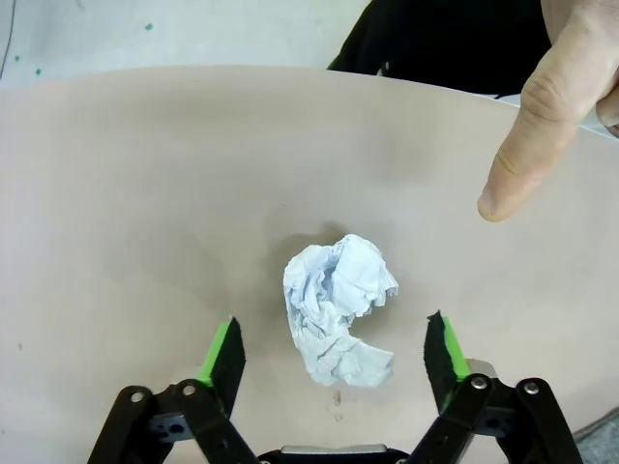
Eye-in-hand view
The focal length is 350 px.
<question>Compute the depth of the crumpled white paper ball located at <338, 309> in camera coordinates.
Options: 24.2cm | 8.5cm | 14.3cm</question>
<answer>14.3cm</answer>
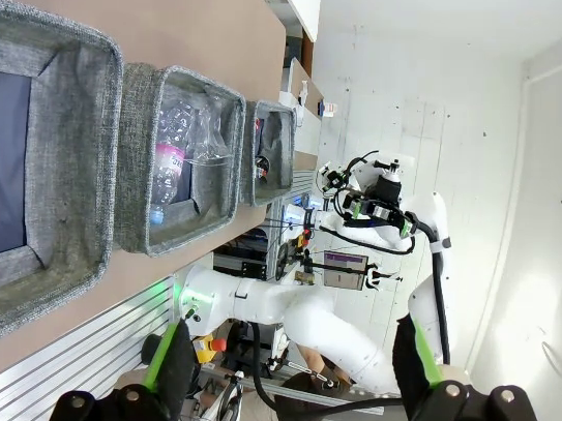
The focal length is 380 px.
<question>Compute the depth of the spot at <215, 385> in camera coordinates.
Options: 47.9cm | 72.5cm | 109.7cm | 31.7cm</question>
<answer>109.7cm</answer>
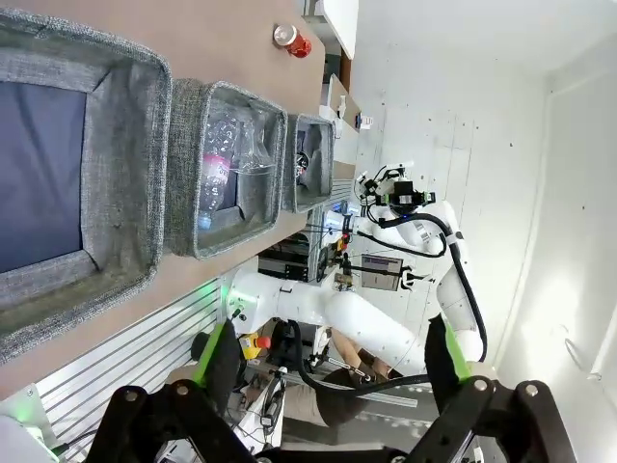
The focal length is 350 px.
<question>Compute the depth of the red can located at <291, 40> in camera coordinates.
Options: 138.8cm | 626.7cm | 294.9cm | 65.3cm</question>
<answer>65.3cm</answer>
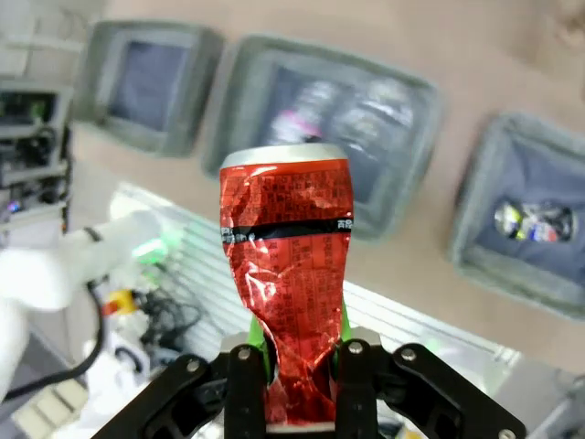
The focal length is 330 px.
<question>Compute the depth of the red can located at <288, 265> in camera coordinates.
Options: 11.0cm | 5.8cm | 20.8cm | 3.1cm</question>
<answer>11.0cm</answer>
